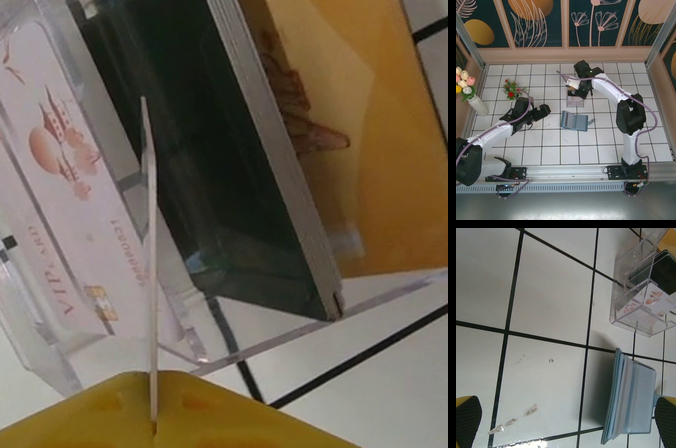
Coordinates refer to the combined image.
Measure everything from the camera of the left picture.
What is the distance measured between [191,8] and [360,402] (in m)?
0.171

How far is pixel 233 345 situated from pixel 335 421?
2.12 inches

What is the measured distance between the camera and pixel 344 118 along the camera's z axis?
142mm

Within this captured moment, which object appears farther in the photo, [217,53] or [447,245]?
[447,245]

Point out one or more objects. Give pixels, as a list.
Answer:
- credit cards (149, 259)
- clear stand (157, 124)

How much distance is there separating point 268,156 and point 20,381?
12.0 centimetres

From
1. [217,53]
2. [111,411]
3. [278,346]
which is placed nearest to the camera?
[111,411]

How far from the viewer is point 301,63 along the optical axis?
139 millimetres

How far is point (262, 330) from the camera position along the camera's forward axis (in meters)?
0.214

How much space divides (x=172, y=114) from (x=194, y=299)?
0.266 feet

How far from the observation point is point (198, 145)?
5.54 inches

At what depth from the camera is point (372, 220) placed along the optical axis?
15.1cm

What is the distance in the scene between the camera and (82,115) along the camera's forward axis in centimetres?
12.9

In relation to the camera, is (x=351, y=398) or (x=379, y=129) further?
(x=351, y=398)

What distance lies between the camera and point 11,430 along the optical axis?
0.072m

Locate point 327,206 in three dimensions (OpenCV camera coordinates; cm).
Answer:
(2.6, -0.5, 15.3)

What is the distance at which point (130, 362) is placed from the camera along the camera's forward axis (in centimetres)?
20.1

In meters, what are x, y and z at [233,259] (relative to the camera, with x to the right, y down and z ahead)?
(0.002, 0.009, 0.156)
